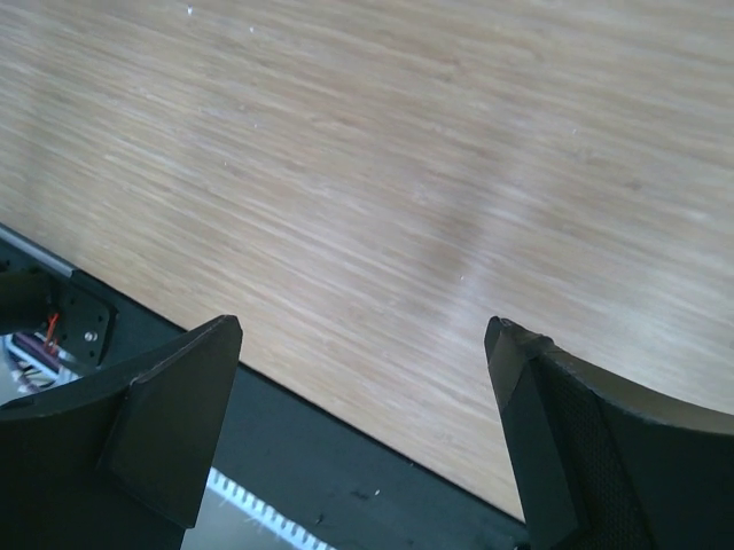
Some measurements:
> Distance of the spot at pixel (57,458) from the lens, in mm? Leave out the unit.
64
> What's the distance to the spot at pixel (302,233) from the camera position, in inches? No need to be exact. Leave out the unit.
14
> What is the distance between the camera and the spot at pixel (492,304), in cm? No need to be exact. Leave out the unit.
32
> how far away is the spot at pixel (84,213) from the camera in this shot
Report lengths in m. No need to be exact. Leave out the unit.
0.44
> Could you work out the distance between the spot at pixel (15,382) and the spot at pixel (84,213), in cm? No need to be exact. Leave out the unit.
23
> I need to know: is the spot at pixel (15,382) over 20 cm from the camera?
yes
